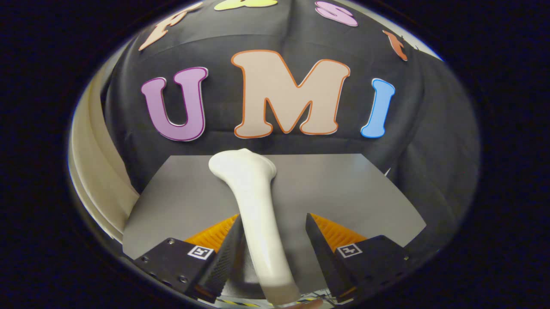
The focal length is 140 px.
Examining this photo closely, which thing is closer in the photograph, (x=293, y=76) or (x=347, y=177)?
(x=347, y=177)

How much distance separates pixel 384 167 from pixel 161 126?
1109 mm

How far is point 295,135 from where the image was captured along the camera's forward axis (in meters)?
0.470

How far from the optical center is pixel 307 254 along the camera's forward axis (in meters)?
0.130

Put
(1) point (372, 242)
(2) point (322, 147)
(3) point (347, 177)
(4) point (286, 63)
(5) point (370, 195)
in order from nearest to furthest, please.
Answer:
(1) point (372, 242), (5) point (370, 195), (3) point (347, 177), (4) point (286, 63), (2) point (322, 147)

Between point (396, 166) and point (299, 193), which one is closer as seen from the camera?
point (299, 193)

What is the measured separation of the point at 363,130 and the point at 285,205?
1.600ft

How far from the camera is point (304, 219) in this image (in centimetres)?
18.0

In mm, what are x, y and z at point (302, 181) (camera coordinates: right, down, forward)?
(44, 46, 254)

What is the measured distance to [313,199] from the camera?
21.6 centimetres

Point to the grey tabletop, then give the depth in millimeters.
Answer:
(352,185), 251 millimeters

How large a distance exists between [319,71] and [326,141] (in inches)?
11.53

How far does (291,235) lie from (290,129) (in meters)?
0.371

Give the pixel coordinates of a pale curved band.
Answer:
[92,163]

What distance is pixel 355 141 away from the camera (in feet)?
1.702

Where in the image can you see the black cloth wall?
[429, 141]

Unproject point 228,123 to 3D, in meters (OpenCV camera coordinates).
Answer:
(-0.155, -0.131, 0.409)

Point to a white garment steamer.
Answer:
(247, 176)

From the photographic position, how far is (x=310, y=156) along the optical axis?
340mm

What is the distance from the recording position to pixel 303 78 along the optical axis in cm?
34.0

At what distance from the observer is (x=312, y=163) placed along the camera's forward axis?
31.4 centimetres
